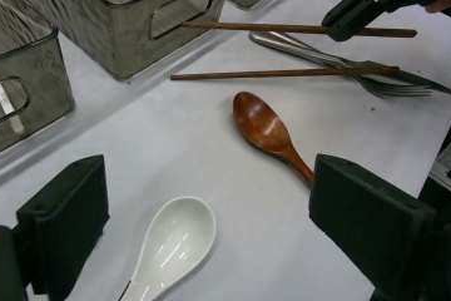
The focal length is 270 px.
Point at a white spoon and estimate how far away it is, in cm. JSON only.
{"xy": [181, 231], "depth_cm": 18.4}
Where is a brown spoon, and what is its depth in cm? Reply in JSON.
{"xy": [262, 127], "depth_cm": 23.3}
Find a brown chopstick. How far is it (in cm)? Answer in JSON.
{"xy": [387, 33], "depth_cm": 25.7}
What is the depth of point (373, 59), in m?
0.337
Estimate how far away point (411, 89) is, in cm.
29.9
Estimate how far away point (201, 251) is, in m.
0.179
